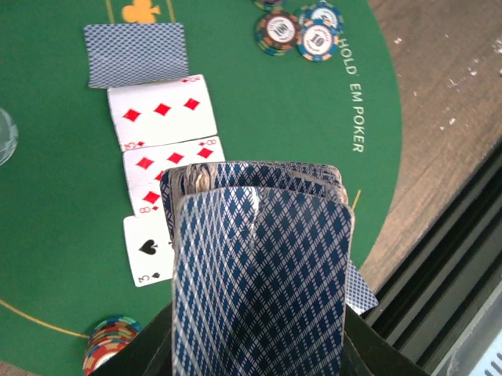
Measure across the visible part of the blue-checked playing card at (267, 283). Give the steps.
Actual size: about 3.5 cm
Opposite edges: (173, 279), (343, 287)
Size in the image = sqrt((343 - 173)^2 + (287 - 279)^2) = 170 px
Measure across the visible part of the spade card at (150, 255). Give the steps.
Actual size: about 5.6 cm
Opposite edges: (142, 218), (157, 281)
Size in the image = sqrt((157 - 142)^2 + (281 - 218)^2) = 65 px
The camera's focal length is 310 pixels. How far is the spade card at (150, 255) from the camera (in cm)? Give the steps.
Depth = focal length * actual size / size in the image = 310 * 5.6 / 65 = 26.7 cm
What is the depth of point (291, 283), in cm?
7.2
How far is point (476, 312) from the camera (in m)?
0.311
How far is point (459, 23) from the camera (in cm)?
34.3
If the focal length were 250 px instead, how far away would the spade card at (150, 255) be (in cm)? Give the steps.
Depth = focal length * actual size / size in the image = 250 * 5.6 / 65 = 21.5 cm
